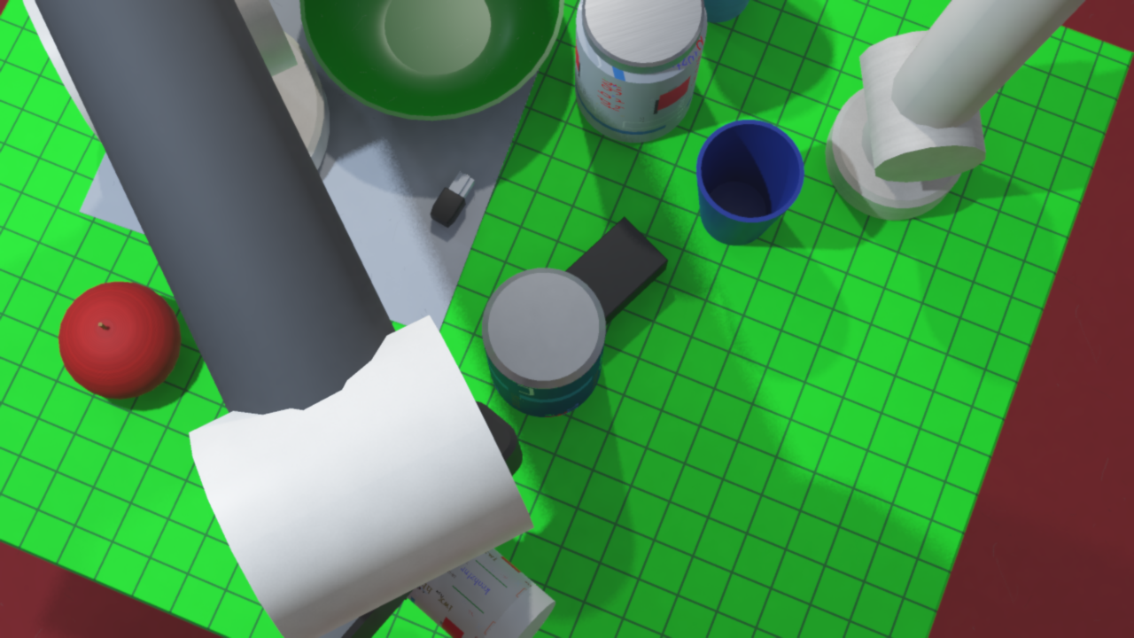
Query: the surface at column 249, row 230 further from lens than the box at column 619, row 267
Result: no
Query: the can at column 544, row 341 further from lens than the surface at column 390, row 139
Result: no
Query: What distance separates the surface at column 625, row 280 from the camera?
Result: approx. 102.2 cm
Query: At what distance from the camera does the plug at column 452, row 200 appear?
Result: approx. 104.5 cm
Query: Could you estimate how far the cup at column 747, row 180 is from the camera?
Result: approx. 105.5 cm
